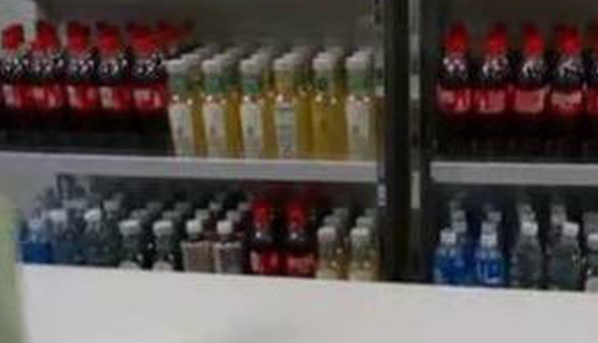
From the viewpoint of this photo, point (x=58, y=199) is 1.76 m away.
Of point (x=182, y=246) and point (x=376, y=333), the shallower in depth is point (x=376, y=333).
Measured in 3D, the distance from point (x=539, y=274) to point (x=376, y=333) is 0.86 m.
The distance from the camera to point (x=282, y=311) is 0.57 m.
Point (x=519, y=258) appears at a camera distance of 1.28 m.
From point (x=113, y=335) to point (x=182, y=246) it is 0.93 m.
Of point (x=113, y=335) and point (x=539, y=274), the one farther from the camera is point (x=539, y=274).
distance from point (x=519, y=258) to point (x=58, y=199) is roughly 1.12 m
